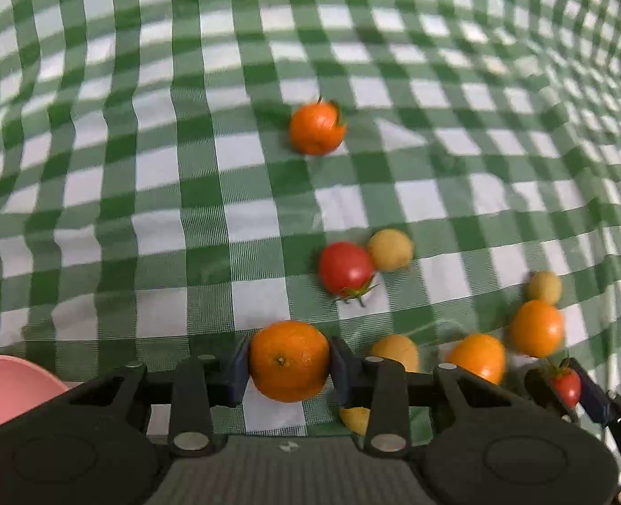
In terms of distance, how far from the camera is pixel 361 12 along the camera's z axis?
28.1 centimetres

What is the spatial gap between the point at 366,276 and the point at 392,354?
0.043m

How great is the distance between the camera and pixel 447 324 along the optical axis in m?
0.186

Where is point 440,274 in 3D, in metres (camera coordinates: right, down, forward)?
(0.081, 0.013, 0.198)

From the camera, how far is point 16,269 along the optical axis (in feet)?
0.551

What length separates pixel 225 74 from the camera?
237 mm

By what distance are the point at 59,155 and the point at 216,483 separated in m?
0.269

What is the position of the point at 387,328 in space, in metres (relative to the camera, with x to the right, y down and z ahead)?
(0.044, 0.042, 0.183)

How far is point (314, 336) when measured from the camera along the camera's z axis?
5.05 inches

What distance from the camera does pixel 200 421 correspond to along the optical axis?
64 mm

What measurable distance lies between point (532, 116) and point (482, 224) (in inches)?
6.80

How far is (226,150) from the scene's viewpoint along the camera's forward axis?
216 millimetres

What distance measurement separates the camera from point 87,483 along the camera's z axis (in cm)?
3.7

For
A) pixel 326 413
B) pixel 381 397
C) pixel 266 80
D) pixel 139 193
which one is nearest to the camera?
pixel 381 397

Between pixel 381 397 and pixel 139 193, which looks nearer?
pixel 381 397

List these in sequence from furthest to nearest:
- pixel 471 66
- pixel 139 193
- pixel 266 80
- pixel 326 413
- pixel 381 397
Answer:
pixel 471 66
pixel 266 80
pixel 139 193
pixel 326 413
pixel 381 397

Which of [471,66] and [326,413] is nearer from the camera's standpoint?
[326,413]

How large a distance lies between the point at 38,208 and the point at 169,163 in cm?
11.0

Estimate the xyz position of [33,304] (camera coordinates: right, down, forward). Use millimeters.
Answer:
(-183, 33, 164)

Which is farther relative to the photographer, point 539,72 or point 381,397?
point 539,72

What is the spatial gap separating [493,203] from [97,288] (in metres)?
0.277

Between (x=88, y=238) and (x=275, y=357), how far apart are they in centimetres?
15.5

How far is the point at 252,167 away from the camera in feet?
0.701
